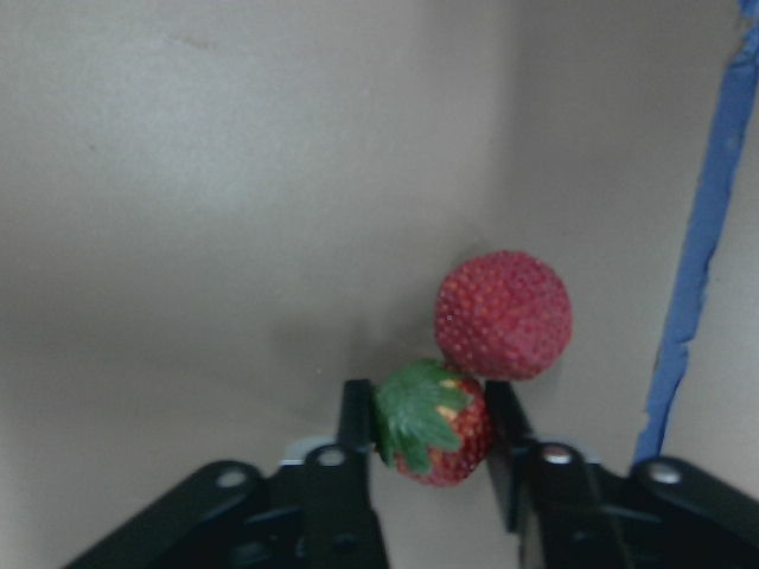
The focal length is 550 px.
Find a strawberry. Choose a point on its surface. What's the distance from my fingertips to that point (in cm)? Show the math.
Where the fingertips would meet: at (428, 417), depth ≈ 15.9 cm
Strawberry: at (433, 421), depth ≈ 13.0 cm
Forward = object depth - fingertip depth = 13.0 - 15.9 = -2.9 cm
Right of the fingertips ≈ -0.1 cm
Down from the fingertips ≈ -0.6 cm
Straight-line distance = √(forward² + right² + down²) = √((-2.9)² + (-0.1)² + (-0.6)²) = 3.0 cm
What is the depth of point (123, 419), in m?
0.154
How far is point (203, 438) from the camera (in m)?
0.158
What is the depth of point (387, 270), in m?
0.145
